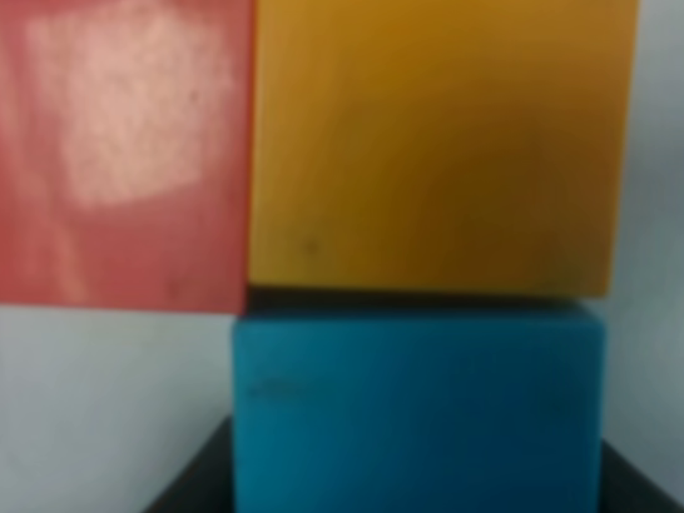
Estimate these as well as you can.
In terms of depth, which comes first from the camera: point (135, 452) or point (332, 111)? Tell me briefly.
Should be point (332, 111).
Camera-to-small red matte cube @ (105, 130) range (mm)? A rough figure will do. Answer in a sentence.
I'd say 79 mm.
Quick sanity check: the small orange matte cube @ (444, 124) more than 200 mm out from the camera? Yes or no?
No
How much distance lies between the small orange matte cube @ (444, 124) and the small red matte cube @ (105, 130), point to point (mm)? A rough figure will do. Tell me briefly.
Around 35 mm.
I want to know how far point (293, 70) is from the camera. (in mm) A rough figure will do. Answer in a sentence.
It's roughly 78 mm from the lens.
